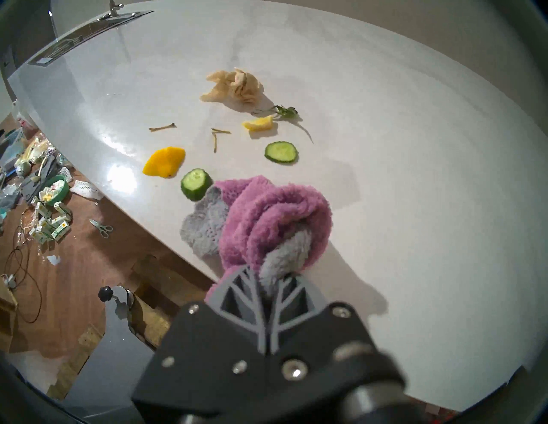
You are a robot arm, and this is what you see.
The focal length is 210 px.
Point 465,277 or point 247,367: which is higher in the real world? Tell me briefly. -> The one that's higher is point 247,367.
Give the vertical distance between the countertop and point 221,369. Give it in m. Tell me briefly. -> Relative to the countertop, the height of point 221,369 is 0.076 m.
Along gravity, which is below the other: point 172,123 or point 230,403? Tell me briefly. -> Of point 172,123 and point 230,403, point 172,123 is lower.
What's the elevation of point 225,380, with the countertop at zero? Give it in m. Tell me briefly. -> Measured up from the countertop, point 225,380 is at 0.079 m.
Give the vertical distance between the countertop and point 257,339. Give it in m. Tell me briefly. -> Measured up from the countertop, point 257,339 is at 0.065 m.
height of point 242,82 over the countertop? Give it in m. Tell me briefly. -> Measured up from the countertop, point 242,82 is at 0.026 m.
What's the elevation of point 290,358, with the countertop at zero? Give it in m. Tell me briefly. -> Measured up from the countertop, point 290,358 is at 0.074 m.
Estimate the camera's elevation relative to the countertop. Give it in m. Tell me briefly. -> The camera is 0.141 m above the countertop.
